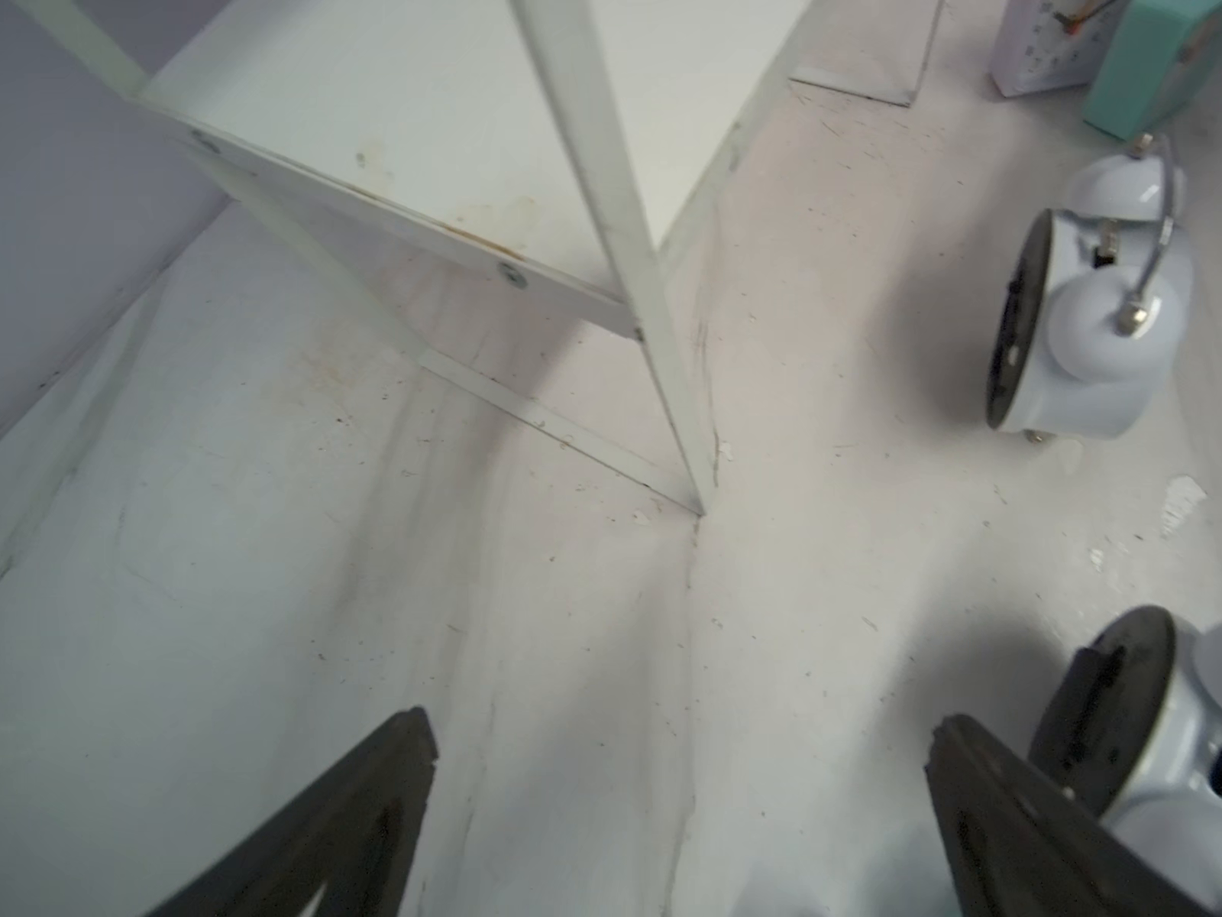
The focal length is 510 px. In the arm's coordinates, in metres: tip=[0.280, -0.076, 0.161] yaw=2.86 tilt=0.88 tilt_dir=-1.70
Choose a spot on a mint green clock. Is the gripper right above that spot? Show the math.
Mint green clock: pixel (1171, 40)
Where the gripper would land: (749, 708)
Offset right in the picture ~ 0.227 m
Offset up in the picture ~ 0.285 m
Picture right, in the arm's axes = (cos(yaw), sin(yaw)) = (cos(2.86), sin(2.86)) = (-0.961, 0.278)
Picture up, in the arm's axes = (-sin(yaw), cos(yaw)) = (-0.278, -0.961)
Move = offset right * picture right + offset up * picture up = 0.227 * (-0.961, 0.278) + 0.285 * (-0.278, -0.961) = (-0.297, -0.211) m
New position = tip + move = (0.280, -0.076) + (-0.297, -0.211) = (-0.017, -0.287) m
Length of the move = sqrt((-0.297)**2 + (-0.211)**2) = 0.364 m
Lined up (within 0.02 m)? 0.364 >= 0.02, so no
